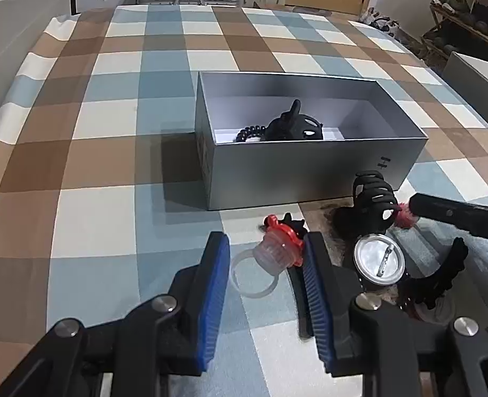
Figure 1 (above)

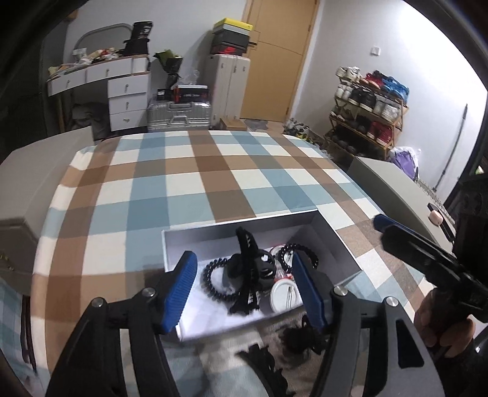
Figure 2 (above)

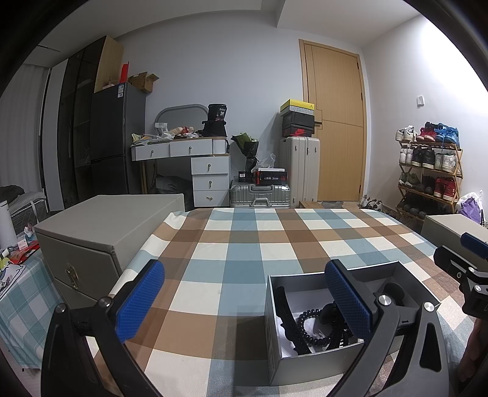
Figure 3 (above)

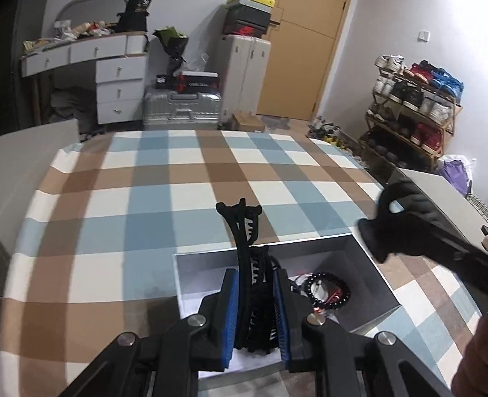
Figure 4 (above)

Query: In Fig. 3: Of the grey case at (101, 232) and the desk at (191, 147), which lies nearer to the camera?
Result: grey case
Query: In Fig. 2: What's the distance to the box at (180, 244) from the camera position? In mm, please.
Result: 174
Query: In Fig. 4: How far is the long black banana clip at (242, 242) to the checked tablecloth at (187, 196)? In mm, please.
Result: 213
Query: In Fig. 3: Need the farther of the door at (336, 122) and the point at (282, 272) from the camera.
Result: door at (336, 122)
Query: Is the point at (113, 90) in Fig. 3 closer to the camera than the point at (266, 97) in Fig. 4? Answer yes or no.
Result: yes
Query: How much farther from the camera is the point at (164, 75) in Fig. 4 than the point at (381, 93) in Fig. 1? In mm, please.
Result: 996
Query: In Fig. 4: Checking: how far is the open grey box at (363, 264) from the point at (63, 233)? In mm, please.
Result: 354
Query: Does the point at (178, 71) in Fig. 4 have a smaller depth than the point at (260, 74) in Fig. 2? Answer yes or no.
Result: yes
